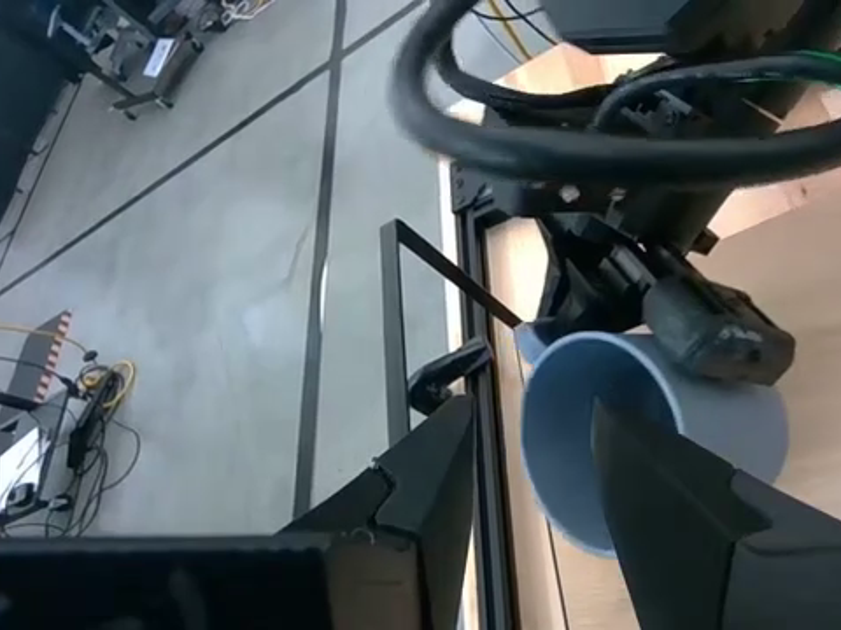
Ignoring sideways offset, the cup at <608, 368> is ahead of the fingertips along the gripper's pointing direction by 114 millimetres.
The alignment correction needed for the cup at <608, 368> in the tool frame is 40 millimetres to the right and 41 millimetres down.
